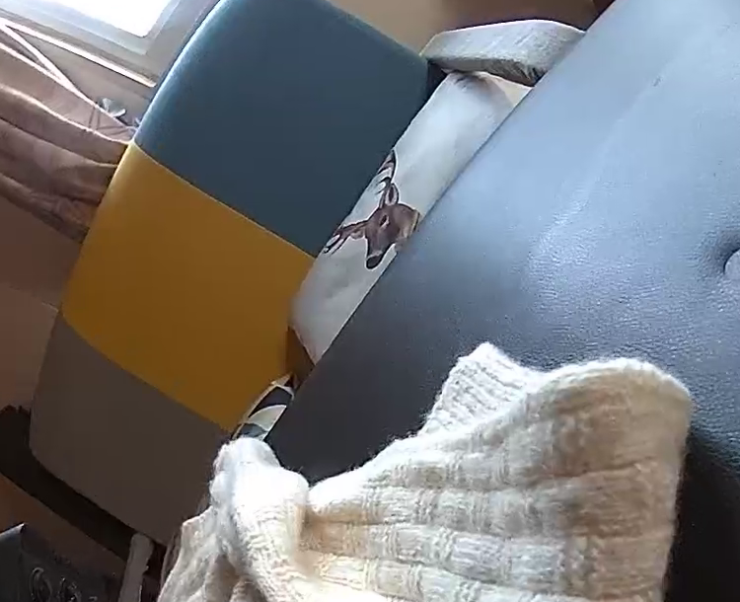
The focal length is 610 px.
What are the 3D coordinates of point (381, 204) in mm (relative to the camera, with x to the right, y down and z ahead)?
(14, -136, 848)

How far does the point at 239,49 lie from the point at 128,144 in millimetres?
314

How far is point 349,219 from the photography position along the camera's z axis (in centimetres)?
92.3

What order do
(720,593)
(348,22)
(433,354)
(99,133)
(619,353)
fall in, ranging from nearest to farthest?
1. (720,593)
2. (619,353)
3. (433,354)
4. (348,22)
5. (99,133)

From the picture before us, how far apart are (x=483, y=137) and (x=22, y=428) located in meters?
1.264

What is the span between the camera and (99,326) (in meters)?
1.107

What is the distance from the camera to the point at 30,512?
1533 mm

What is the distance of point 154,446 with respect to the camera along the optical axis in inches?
45.79

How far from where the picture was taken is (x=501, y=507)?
0.171 metres

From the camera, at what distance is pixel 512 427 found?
17.1 cm

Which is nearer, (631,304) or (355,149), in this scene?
(631,304)

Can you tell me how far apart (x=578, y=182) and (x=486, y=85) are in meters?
0.529

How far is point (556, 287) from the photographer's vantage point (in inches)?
11.20

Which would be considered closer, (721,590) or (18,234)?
(721,590)

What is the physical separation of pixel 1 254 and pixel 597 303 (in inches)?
55.91

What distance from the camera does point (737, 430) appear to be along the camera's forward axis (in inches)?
6.09

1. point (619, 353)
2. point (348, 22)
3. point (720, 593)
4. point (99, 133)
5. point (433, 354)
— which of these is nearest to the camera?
point (720, 593)

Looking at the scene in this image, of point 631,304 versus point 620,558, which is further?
point 631,304

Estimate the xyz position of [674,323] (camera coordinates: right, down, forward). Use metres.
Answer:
(0.110, 0.003, 0.204)

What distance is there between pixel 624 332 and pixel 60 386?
3.989ft

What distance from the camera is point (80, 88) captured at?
1.150m

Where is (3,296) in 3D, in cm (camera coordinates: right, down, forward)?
(-89.3, -7.2, 130.7)

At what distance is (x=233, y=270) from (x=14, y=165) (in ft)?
1.816
